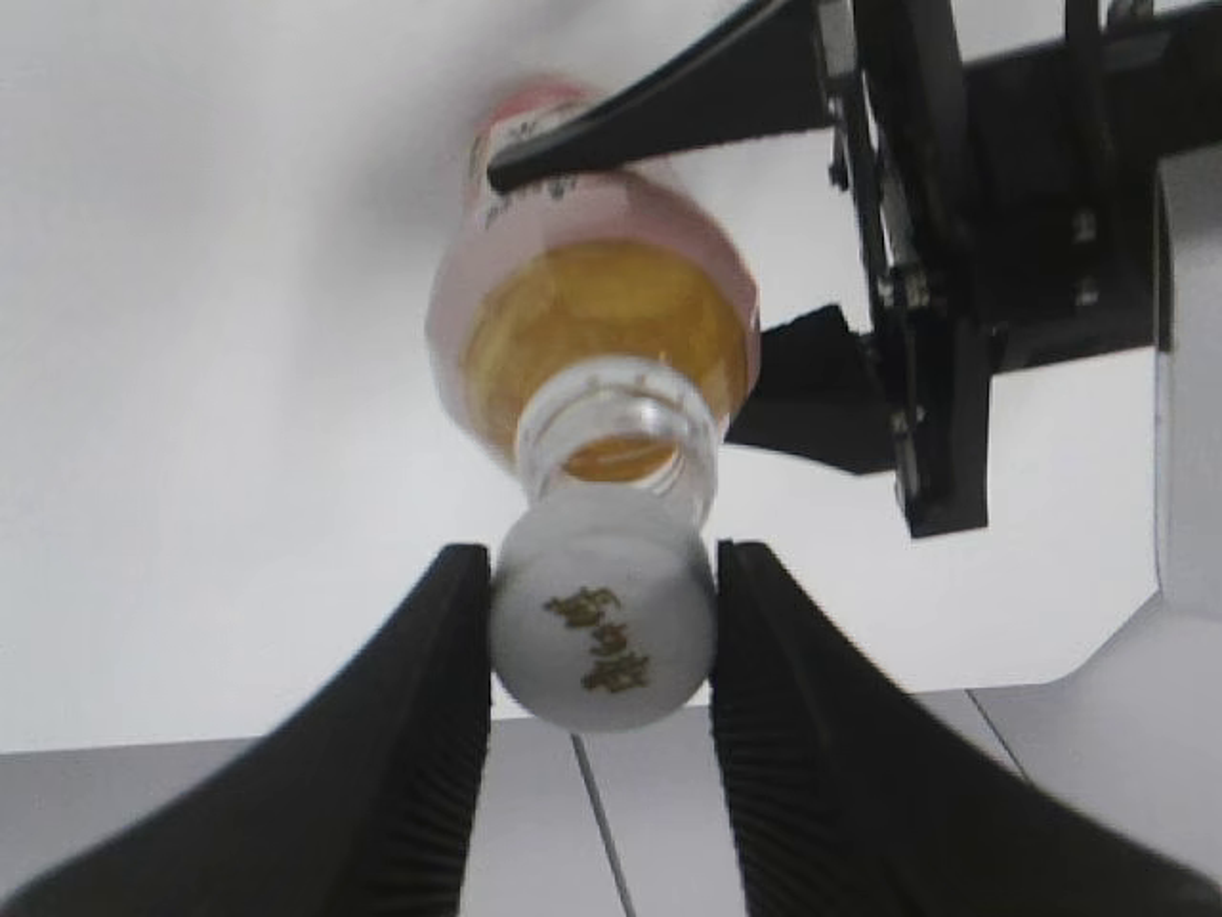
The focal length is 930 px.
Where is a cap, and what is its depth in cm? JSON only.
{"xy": [604, 597], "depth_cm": 11.2}
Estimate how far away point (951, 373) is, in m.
0.190
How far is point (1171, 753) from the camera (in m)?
0.679
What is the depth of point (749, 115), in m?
0.176
